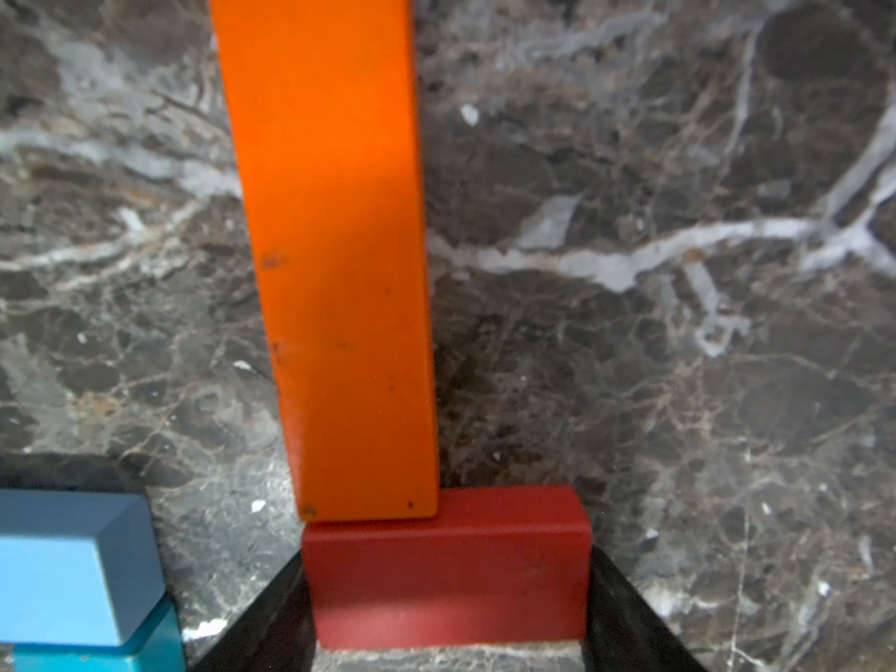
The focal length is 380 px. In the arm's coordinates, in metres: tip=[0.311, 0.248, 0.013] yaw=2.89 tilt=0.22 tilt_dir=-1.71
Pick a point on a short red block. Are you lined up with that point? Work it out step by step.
Short red block: at (479, 575)
Going straight down, the gripper lands at: (449, 558)
Error right in the picture: about 0.007 m
Error up in the picture: about 0.009 m, ignoring height (the point only appears below the landing spot because of the viewpoint)
Picture right, in the arm's axes = (cos(yaw), sin(yaw)) = (cos(2.89), sin(2.89)) = (-0.969, 0.249)
Picture up, in the arm's axes = (-sin(yaw), cos(yaw)) = (-0.249, -0.969)
Move = error right * picture right + error up * picture up = 0.007 * (-0.969, 0.249) + 0.009 * (-0.249, -0.969) = (-0.009, -0.007) m
Goal = tip + move = (0.311, 0.248) + (-0.009, -0.007) = (0.302, 0.241) m
Distance to move = sqrt((-0.009)^2 + (-0.007)^2) = 0.011 m
Lined up (within 0.02 m)? 0.011 < 0.02, so yes
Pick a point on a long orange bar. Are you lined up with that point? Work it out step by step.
Long orange bar: at (315, 61)
Going straight down, the gripper lands at: (449, 558)
Error right in the picture: about -0.020 m
Error up in the picture: about 0.097 m
Picture right, in the arm's axes = (cos(yaw), sin(yaw)) = (cos(2.89), sin(2.89)) = (-0.969, 0.249)
Picture up, in the arm's axes = (-sin(yaw), cos(yaw)) = (-0.249, -0.969)
Move = error right * picture right + error up * picture up = -0.020 * (-0.969, 0.249) + 0.097 * (-0.249, -0.969) = (-0.005, -0.099) m
Goal = tip + move = (0.311, 0.248) + (-0.005, -0.099) = (0.306, 0.149) m
Distance to move = sqrt((-0.005)^2 + (-0.099)^2) = 0.099 m
Lined up (within 0.02 m)? 0.099 >= 0.02, so no
